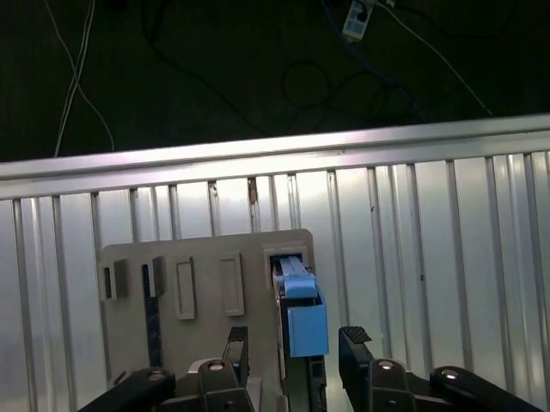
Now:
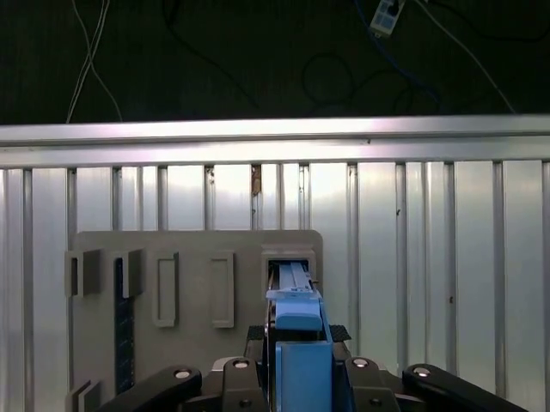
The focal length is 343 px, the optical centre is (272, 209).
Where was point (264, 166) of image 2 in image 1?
[258, 178]
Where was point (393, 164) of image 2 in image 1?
[365, 169]
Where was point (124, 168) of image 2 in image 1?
[139, 189]
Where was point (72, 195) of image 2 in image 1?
[96, 215]
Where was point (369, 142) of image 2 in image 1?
[344, 151]
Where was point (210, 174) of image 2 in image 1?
[213, 188]
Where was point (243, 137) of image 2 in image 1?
[239, 155]
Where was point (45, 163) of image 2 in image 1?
[70, 190]
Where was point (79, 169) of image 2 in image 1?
[101, 192]
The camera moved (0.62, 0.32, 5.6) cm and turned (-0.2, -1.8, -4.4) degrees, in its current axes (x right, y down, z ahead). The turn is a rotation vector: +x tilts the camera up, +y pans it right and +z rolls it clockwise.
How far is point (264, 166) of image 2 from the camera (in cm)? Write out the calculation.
In image 1: (258, 178)
Lens distortion: small
With the camera's turn undone = (258, 178) rotated by (0.2, 1.8, 4.4) degrees = (271, 176)
Shift in y = 176 - 166 = 10 px
Pixels from centre = 176 - 209 = -33 px
Depth = (focal length * move down - pixels from centre * move ahead) / shift = (343 * 0.32 - (-33) * 5.6) / 10 = (109.76 - (-184.8)) / 10 = 294.56 / 10 = 29.5 cm
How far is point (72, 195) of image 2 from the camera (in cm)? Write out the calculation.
In image 1: (96, 215)
Lens distortion: small
With the camera's turn undone = (96, 215) rotated by (0.2, 1.8, 4.4) degrees = (109, 201)
Shift in x = 109 - 72 = 37 px
Pixels from centre = 109 - 272 = -163 px
Depth = (focal length * move right - pixels from centre * move ahead) / shift = (343 * 0.62 - (-163) * 5.6) / 37 = (212.66 - (-912.8)) / 37 = 1125.46 / 37 = 30.4 cm
